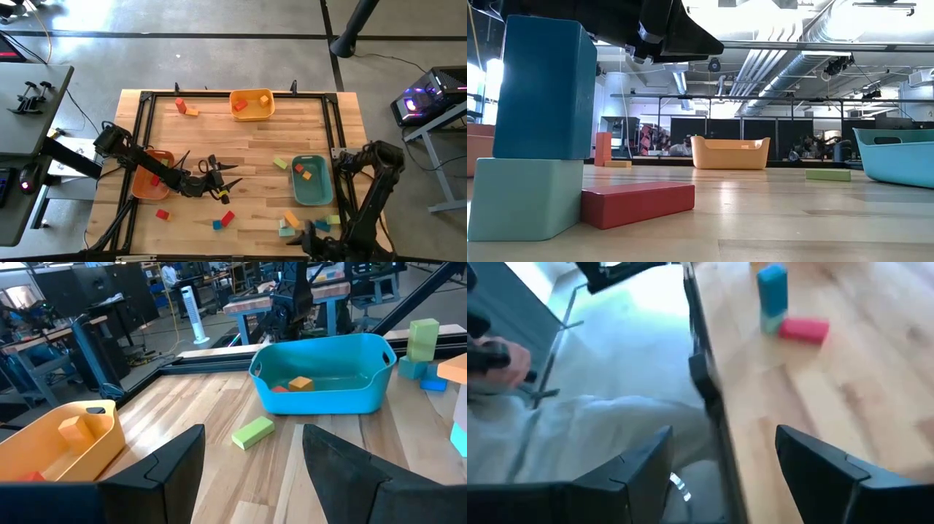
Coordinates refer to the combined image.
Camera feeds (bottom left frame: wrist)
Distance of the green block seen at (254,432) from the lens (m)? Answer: It's about 0.349 m away.
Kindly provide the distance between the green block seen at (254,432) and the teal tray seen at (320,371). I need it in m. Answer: Straight line: 0.199 m.
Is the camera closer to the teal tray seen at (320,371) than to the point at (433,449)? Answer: No.
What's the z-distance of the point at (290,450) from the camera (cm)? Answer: Depth: 31.9 cm.
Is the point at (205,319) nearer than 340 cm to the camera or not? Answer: No.
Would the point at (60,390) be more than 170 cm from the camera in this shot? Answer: Yes.
